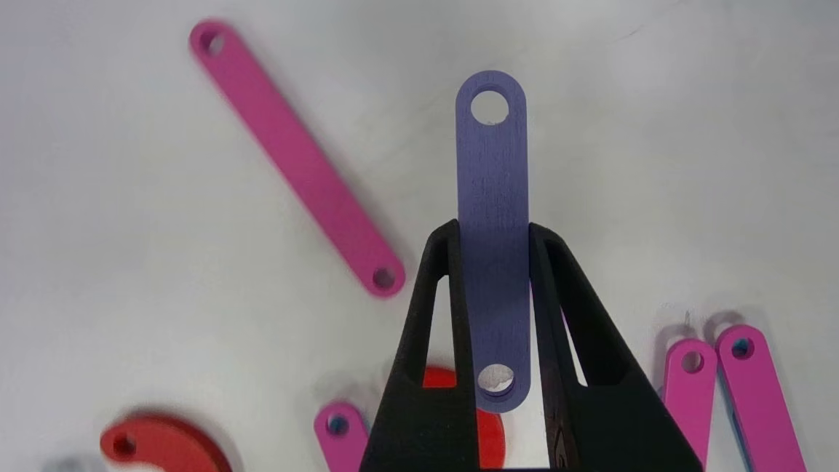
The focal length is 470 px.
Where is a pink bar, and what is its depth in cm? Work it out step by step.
Location: (218, 48)
Edge pixels: (280, 170), (316, 144)
Size in pixels = √((316 - 280)² + (170 - 144)²) = 44 px
Real size ≈ 1.8 cm
Depth = focal length × real size / size in pixels = 470 × 1.8 / 44 = 19.2 cm
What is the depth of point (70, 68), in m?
0.189
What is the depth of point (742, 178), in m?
0.194
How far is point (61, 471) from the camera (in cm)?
20.2
